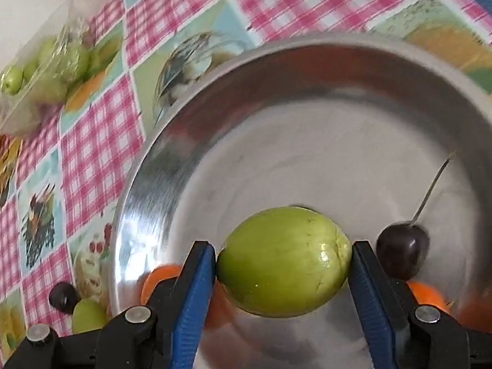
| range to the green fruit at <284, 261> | 10.3 centimeters |
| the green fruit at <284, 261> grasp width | 4.1 centimeters |
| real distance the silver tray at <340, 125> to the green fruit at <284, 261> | 10.7 centimeters |
